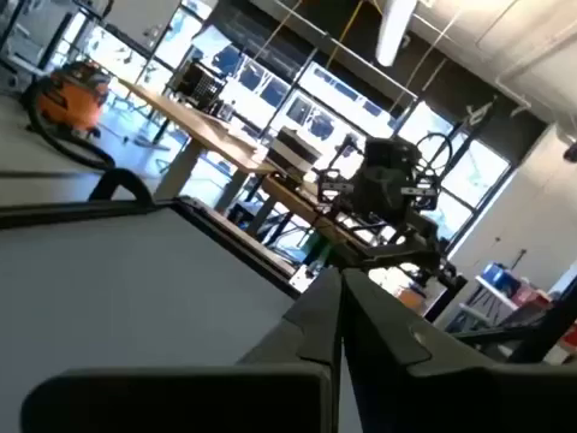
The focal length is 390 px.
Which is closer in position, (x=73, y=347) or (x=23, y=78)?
(x=73, y=347)

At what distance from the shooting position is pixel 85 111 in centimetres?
264.5

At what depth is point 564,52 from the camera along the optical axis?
294.8 cm

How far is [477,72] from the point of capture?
3.815m

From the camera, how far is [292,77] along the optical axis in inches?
150.81

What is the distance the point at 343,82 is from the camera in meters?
3.890

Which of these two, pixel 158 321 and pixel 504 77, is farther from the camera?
pixel 504 77

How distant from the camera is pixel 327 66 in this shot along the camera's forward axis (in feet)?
12.754

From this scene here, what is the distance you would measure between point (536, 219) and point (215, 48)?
138.28 inches

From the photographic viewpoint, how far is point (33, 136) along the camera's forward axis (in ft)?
7.939

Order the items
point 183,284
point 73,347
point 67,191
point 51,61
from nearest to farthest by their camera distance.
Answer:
point 73,347, point 183,284, point 67,191, point 51,61

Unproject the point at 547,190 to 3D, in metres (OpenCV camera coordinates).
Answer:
(2.539, -0.253, 3.684)

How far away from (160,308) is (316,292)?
392 mm

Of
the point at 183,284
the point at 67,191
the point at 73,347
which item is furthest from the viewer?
the point at 67,191

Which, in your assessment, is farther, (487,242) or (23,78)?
(487,242)

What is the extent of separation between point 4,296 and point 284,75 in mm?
3817

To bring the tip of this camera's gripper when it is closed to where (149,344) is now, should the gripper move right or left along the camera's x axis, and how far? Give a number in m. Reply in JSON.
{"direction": "left", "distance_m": 0.148}

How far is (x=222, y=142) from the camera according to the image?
1.823 m

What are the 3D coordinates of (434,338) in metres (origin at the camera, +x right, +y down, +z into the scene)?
(0.025, 0.021, 0.065)

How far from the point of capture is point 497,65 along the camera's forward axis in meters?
3.603

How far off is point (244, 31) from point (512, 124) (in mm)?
2821

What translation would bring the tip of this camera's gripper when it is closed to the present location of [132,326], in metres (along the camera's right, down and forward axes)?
(-0.167, 0.088, 0.276)

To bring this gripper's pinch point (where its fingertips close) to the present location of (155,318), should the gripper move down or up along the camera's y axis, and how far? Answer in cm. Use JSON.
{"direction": "down", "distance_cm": 8.8}

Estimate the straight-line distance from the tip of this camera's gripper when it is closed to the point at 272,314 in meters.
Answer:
0.501

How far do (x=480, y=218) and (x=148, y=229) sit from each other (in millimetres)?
3860

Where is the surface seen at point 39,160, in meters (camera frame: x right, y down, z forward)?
(-1.386, -0.310, 2.209)

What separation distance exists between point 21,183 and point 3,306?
193.0cm
